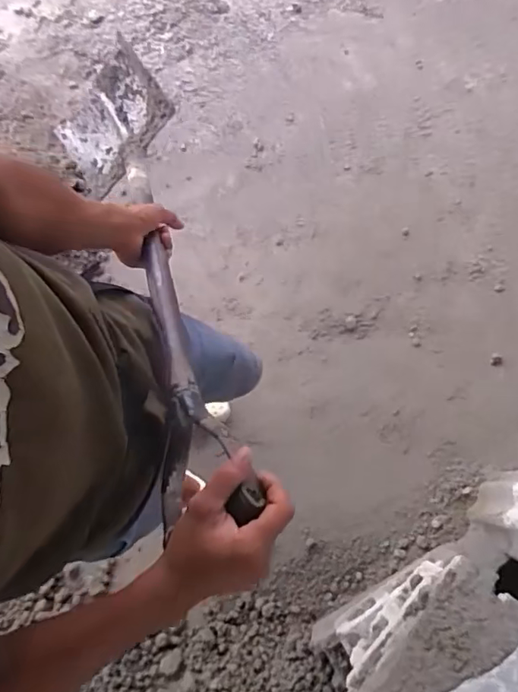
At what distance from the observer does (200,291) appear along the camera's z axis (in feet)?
5.61

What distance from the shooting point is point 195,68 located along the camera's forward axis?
214.6 cm

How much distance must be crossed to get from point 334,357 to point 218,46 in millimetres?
1411

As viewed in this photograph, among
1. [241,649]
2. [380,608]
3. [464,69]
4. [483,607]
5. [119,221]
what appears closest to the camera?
[119,221]

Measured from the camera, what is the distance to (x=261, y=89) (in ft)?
6.61

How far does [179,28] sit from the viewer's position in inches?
86.75

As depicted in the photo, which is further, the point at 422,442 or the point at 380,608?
the point at 422,442

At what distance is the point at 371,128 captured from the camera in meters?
1.89

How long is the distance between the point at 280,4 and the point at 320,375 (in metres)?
1.60

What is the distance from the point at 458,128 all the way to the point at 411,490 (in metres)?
1.26

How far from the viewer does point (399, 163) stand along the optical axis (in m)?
1.83

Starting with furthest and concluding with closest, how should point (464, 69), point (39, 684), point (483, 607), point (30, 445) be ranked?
point (464, 69)
point (483, 607)
point (39, 684)
point (30, 445)

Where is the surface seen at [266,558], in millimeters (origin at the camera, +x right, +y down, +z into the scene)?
(7, 178, 443)

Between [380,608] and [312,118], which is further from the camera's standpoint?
[312,118]

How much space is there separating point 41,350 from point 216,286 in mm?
1402

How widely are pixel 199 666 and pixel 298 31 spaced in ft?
7.39

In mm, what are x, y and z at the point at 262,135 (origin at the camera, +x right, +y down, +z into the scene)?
(12, -768, 1934)

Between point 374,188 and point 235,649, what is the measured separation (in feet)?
4.83

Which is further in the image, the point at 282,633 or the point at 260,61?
the point at 260,61

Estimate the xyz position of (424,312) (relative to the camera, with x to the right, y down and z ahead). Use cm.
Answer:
(51.7, -10.3, 164.8)

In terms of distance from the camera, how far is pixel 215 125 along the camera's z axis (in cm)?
197.0

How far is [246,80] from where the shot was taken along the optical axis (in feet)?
6.72

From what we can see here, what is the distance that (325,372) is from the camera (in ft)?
5.31
